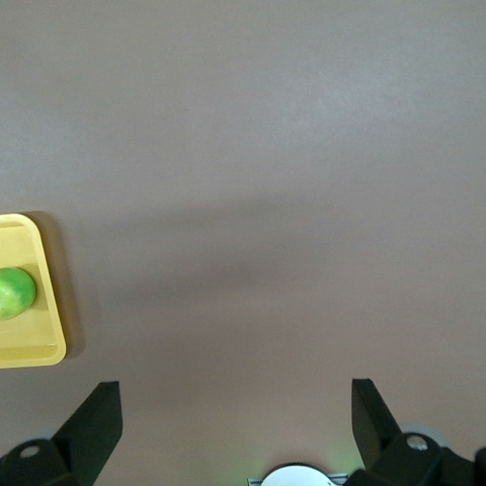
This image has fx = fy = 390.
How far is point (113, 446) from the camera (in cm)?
14.0
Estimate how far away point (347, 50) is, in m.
0.547
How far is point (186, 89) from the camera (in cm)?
57.2
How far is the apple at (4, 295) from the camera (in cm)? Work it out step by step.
Real span: about 8.0 cm
Opposite edges: (4, 267), (4, 319)
Span in the image = 319 - 267 = 52 px
Distance = focal length * real span / span in the image = 390 * 8.0 / 52 = 60.0 cm
